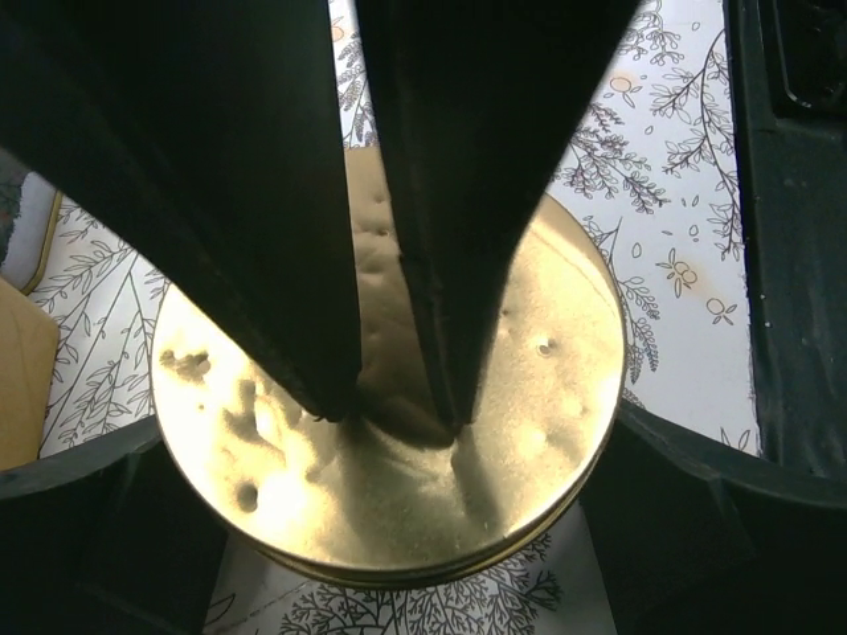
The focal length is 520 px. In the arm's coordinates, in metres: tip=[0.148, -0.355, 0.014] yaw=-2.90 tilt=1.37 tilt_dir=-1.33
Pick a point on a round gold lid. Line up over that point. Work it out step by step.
Round gold lid: at (530, 438)
Going straight down, the gripper lands at: (408, 385)
Gap right in the image ≈ 0.020 m
Gap up in the image ≈ -0.032 m
Image right, in the arm's axes = (cos(yaw), sin(yaw)) = (cos(-2.90), sin(-2.90)) = (-0.971, -0.239)
Image up, in the arm's axes = (-sin(yaw), cos(yaw)) = (0.239, -0.971)
Move = gap right × image right + gap up × image up = 0.020 × (-0.971, -0.239) + (-0.032) × (0.239, -0.971) = (-0.027, 0.026) m
Goal = tip + move = (0.148, -0.355) + (-0.027, 0.026) = (0.121, -0.329) m
Length of the move = √((-0.027)² + 0.026²) = 0.037 m
Already lined up (within 0.02 m)? 0.037 ≥ 0.02, so no
